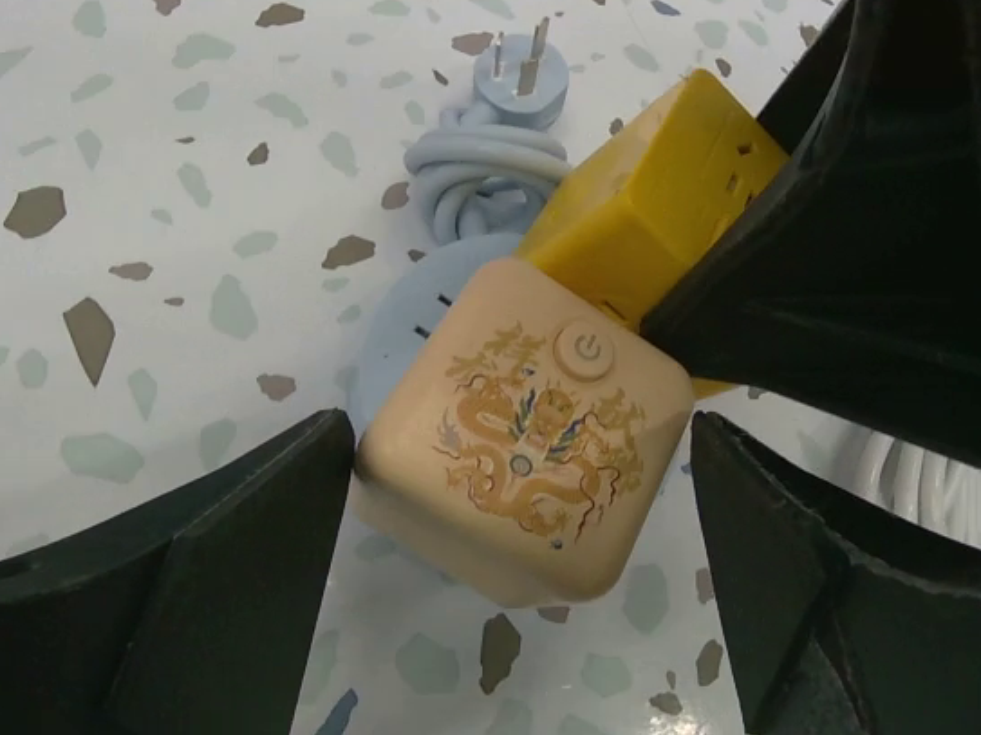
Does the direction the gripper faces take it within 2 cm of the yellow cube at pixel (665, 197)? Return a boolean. false
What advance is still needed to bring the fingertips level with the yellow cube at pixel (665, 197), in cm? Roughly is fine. 4
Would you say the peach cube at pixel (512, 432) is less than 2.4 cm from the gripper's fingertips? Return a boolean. true
